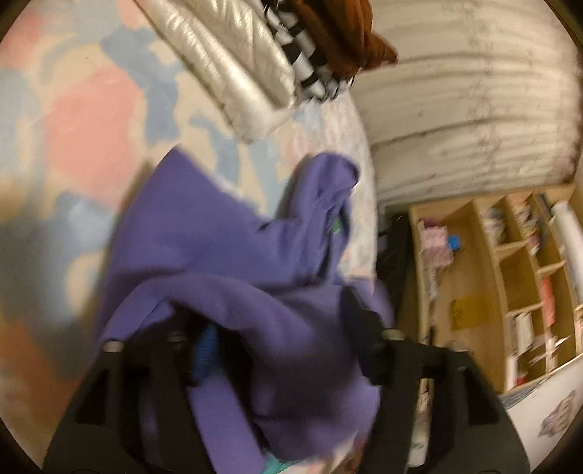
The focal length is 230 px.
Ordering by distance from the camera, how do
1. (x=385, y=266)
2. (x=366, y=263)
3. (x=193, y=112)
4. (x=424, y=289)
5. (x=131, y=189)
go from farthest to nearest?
(x=385, y=266), (x=424, y=289), (x=366, y=263), (x=193, y=112), (x=131, y=189)

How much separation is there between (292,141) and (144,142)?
27.2 centimetres

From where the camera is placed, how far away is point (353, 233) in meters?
0.712

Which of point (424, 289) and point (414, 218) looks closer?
point (424, 289)

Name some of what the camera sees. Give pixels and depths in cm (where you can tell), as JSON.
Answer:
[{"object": "pale ridged wall", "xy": [468, 106]}, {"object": "brown cloth", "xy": [341, 28]}, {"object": "wooden shelf", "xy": [516, 276]}, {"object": "purple garment", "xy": [234, 269]}, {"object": "black-and-white striped cloth", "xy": [308, 69], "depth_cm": 19.2}, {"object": "bedcover", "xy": [82, 118]}]

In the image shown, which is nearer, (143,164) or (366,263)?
(143,164)

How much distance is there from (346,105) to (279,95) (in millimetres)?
910

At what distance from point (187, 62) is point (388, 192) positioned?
5.020ft

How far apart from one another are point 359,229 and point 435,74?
3.429ft

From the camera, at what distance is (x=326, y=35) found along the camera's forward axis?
0.511 ft

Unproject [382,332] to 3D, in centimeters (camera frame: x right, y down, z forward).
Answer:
(3.6, 3.7, 7.9)

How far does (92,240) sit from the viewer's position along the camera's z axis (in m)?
0.091

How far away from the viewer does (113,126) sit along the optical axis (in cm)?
10.1

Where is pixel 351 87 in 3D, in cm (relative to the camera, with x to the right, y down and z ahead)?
(35.9, -87.4, 110.8)

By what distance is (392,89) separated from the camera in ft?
3.395

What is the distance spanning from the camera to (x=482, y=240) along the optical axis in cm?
113.1

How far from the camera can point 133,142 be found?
0.117 meters

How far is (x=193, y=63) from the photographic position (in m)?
0.158
